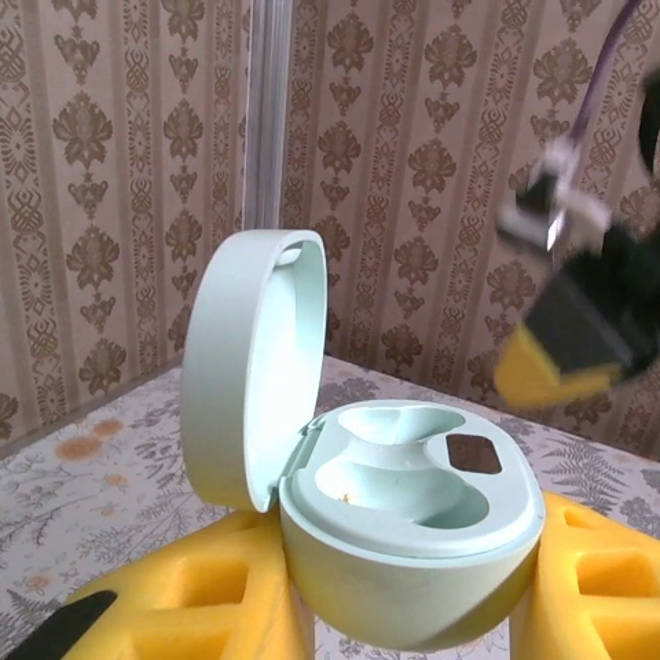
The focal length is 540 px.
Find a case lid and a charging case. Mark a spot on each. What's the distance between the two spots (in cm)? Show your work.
Case lid: at (231, 461), depth ≈ 6.6 cm
Charging case: at (411, 505), depth ≈ 8.2 cm
Offset in the image plane ≈ 2.5 cm
Depth offset = 8.2 − 6.6 = 1.6 cm
Straight-line distance = √(offset in the image plane² + depth offset²) = √(2.5² + 1.6²) = 3.0 cm
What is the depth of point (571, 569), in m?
0.065
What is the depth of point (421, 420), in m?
0.100
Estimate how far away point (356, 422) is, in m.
0.098
